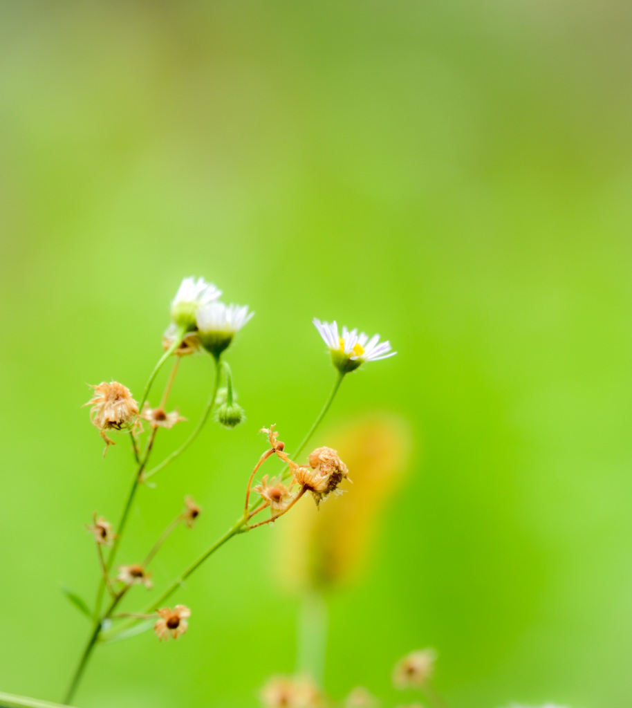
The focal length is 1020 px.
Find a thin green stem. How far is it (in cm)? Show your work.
Location: (186, 573)
Edges: (108, 639), (245, 520)
Apparent size = sqrt((245 - 108)^2 + (639 - 520)^2) = 181 px
Physical size: about 3.4 cm
Distance from the camera = focal length * physical size / apparent size = 1020 * 3.4 / 181 = 19.2 cm
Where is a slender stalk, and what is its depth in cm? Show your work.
Location: (132, 494)
Edges: (94, 613), (177, 358)
Apparent size = sqrt((177 - 94)^2 + (613 - 358)^2) = 268 px
Physical size: about 5.2 cm
Distance from the camera = focal length * physical size / apparent size = 1020 * 5.2 / 268 = 19.8 cm
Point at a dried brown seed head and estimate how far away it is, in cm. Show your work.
Location: (113, 408)
Edges: (108, 383), (113, 444)
Apparent size = sqrt((113 - 108)^2 + (444 - 383)^2) = 61 px
Physical size: about 1.1 cm
Distance from the camera = focal length * physical size / apparent size = 1020 * 1.1 / 61 = 18.4 cm
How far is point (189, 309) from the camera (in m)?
0.204
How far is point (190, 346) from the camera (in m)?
0.210
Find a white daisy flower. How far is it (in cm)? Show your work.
Location: (352, 346)
Edges: (314, 325), (393, 355)
Apparent size = sqrt((393 - 314)^2 + (355 - 325)^2) = 85 px
Physical size: about 1.7 cm
Distance from the camera = focal length * physical size / apparent size = 1020 * 1.7 / 85 = 20.4 cm
